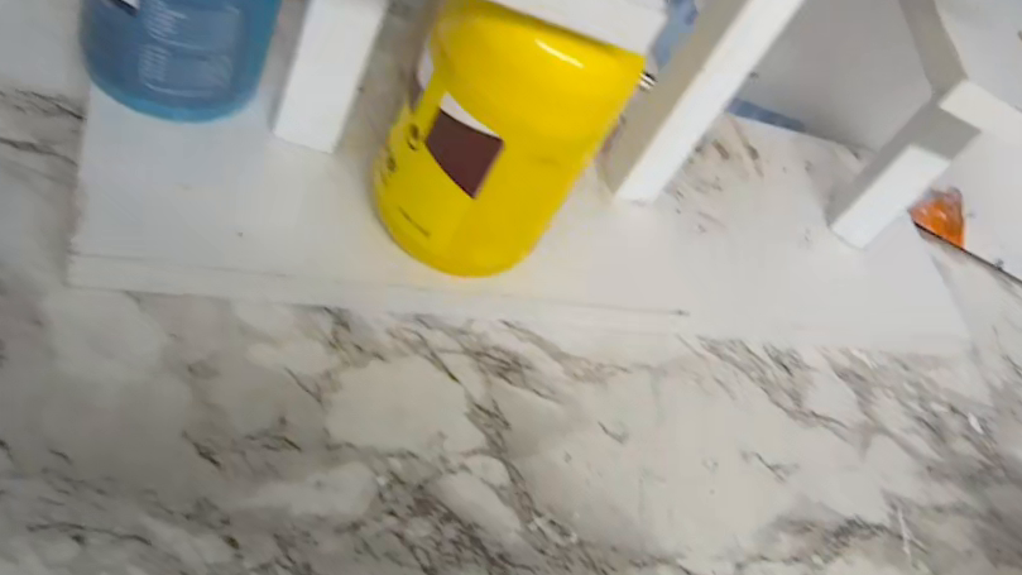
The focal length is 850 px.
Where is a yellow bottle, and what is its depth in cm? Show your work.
Position in the image: (522, 96)
Edges: (406, 110), (577, 177)
Apparent size = √((577 − 406)² + (177 − 110)²) = 184 px
Physical size ≈ 6.4 cm
Distance = focal length × physical size ÷ apparent size = 850 × 6.4 ÷ 184 = 29.6 cm
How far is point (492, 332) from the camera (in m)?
0.35
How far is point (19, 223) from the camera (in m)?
0.28
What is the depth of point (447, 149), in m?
0.29
